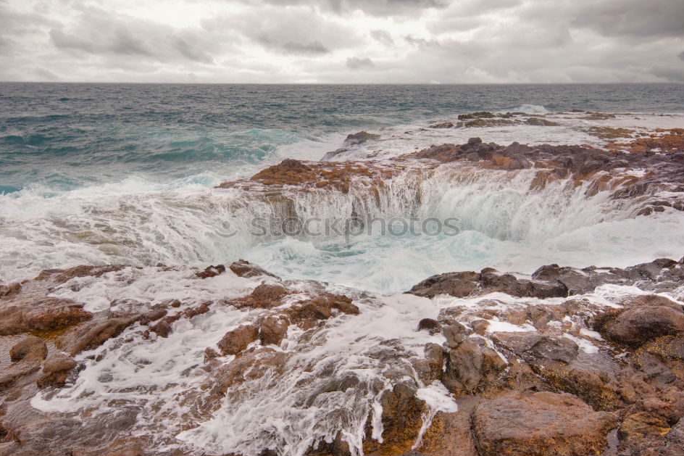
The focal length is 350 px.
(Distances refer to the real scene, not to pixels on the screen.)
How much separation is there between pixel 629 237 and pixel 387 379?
9.13 meters

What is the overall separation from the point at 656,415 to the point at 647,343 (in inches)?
71.9

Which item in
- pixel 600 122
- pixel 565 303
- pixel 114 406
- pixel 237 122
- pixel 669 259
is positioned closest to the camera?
pixel 114 406

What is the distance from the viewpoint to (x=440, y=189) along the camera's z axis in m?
15.0

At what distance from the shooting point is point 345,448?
3.94 meters

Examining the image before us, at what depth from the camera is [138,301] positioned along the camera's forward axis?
710cm

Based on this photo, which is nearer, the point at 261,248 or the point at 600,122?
the point at 261,248

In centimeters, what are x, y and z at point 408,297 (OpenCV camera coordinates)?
(143, 150, 757)

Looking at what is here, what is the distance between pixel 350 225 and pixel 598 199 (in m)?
8.83

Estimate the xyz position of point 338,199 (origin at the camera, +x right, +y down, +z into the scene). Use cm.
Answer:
(-14, -119, 1427)

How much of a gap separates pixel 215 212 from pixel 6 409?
863 centimetres

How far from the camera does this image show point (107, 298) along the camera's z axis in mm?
7213

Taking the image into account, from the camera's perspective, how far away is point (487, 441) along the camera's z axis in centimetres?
365

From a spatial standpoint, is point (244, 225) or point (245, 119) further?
point (245, 119)

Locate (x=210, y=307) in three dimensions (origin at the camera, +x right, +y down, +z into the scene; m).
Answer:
(-2.67, 1.60, 7.04)

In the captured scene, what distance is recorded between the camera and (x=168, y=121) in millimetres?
38733

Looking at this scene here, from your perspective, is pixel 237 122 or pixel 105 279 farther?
pixel 237 122

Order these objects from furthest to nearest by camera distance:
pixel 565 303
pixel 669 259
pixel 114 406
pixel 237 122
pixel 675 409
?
pixel 237 122 → pixel 669 259 → pixel 565 303 → pixel 114 406 → pixel 675 409

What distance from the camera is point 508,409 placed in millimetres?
4008

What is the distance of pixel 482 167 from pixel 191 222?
12158 millimetres

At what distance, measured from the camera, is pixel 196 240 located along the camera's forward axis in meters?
11.2

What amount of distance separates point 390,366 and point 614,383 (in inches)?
111

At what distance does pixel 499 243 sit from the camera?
11.9 metres
